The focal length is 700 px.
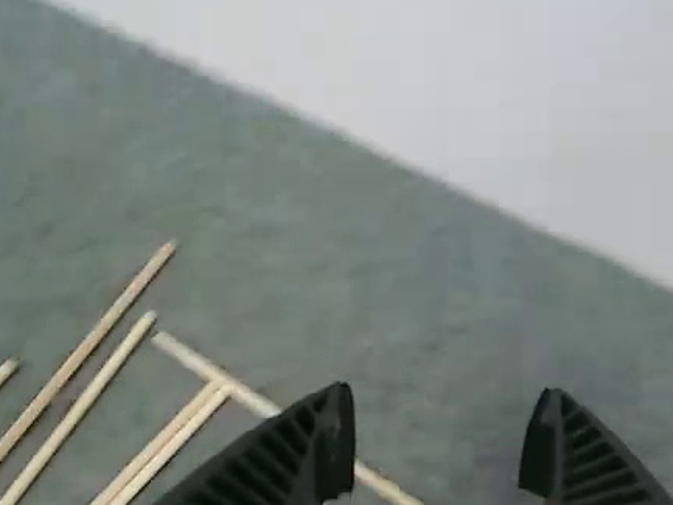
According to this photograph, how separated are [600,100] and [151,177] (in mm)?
253

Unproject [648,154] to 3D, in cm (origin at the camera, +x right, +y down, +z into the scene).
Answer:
(18.4, -5.8, 40.6)

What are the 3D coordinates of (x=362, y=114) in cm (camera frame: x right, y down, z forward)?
(1.8, -9.4, 48.2)

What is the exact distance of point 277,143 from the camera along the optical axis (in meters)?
0.416

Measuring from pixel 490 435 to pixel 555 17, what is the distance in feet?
0.723

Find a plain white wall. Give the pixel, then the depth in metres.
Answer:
(600, 95), 0.391 metres

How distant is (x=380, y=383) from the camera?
1.174ft

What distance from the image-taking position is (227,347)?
354 millimetres

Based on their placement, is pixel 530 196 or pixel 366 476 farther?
pixel 530 196

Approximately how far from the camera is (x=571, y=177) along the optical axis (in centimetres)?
44.4

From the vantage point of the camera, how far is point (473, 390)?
36.4cm

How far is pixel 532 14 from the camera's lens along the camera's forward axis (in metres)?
0.371

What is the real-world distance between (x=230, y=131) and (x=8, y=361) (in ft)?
0.553

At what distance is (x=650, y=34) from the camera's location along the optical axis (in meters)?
0.352

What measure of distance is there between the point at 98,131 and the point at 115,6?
136mm

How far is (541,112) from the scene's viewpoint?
0.416m
